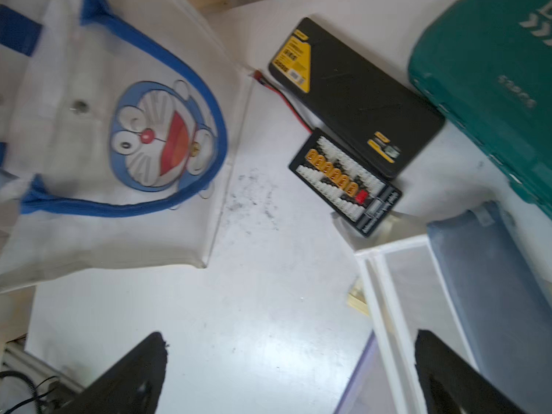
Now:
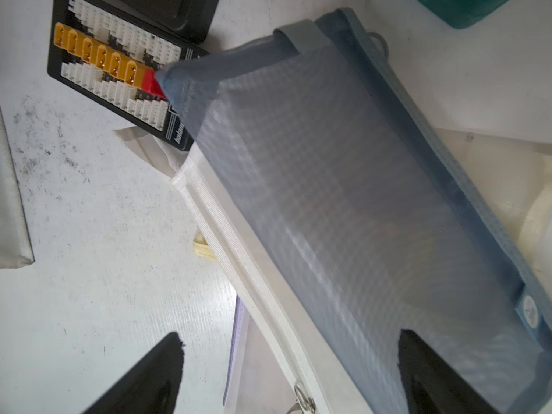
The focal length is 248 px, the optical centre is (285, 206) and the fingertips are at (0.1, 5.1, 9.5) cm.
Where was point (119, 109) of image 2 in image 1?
[328, 200]
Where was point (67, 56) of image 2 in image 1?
[305, 163]
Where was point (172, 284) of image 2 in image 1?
[314, 318]
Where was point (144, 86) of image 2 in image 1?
[354, 195]
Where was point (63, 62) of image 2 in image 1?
[301, 165]
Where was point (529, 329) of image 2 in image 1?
out of view
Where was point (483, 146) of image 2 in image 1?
out of view
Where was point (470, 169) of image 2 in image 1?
out of view
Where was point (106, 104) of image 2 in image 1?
[320, 195]
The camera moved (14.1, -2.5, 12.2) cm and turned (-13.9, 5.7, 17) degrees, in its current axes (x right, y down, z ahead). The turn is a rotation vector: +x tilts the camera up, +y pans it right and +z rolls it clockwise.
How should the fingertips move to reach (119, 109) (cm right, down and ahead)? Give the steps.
In image 1: (328, 200)
Lens distortion: small
Corrected for the turn = (328, 200) rotated by (13.9, -5.7, -17) degrees = (292, 130)
Shift in x = 292 - 119 = 173 px
Pixels from centre = 292 - 285 = 7 px
Depth = (focal length · move right - pixels from centre · move ahead) / shift = (248 · 14.1 - 7 · 12.2) / 173 = (3496.8 - 85.4) / 173 = 3411.4 / 173 = 19.7 cm
Right of the camera ≈ -13.3 cm
Down from the camera ≈ -7.3 cm
Offset = (right, down, depth) - fingertips = (-13.3, -7.3, 19.7) - (0.1, 5.1, 9.5) = (-13.4, -12.4, 10.2) cm
Would closing now pinch that exact spot? no
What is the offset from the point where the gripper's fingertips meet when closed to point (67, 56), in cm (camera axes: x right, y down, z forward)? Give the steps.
In image 1: (305, 163)
Lens distortion: small
Corrected for the turn = (305, 163) rotated by (13.9, -5.7, -17) degrees = (257, 97)
Shift in x = 257 - 67 = 190 px
Pixels from centre = 257 - 285 = -28 px
Depth = (focal length · move right - pixels from centre · move ahead) / shift = (248 · 14.1 - (-28) · 12.2) / 190 = (3496.8 - (-341.6)) / 190 = 3838.4 / 190 = 20.2 cm
Right of the camera ≈ -17.9 cm
Down from the camera ≈ -11.5 cm
Offset = (right, down, depth) - fingertips = (-17.9, -11.5, 20.2) - (0.1, 5.1, 9.5) = (-18.0, -16.6, 10.7) cm
Would closing now pinch that exact spot? no
